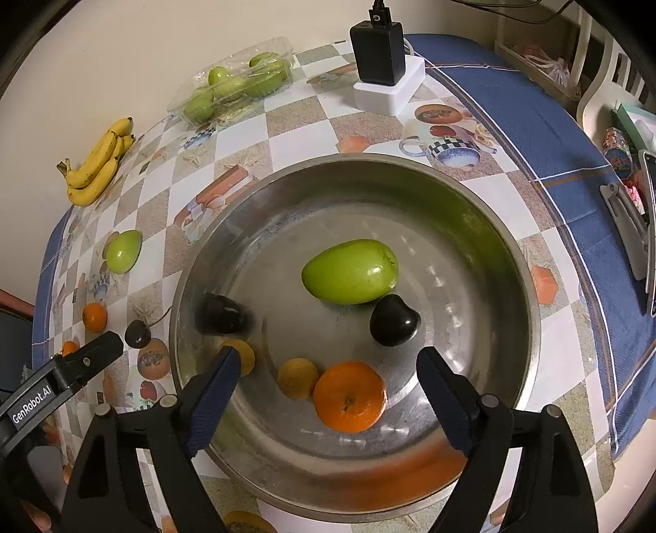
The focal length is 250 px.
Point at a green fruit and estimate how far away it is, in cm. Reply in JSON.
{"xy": [358, 271], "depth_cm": 13.3}
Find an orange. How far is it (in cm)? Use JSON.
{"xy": [349, 397], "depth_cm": 11.5}
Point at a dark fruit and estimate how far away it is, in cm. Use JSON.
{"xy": [395, 322], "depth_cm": 13.2}
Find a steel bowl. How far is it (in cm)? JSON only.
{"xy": [463, 271], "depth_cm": 14.8}
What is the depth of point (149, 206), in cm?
25.0
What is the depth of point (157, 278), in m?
0.21
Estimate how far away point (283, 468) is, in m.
0.13
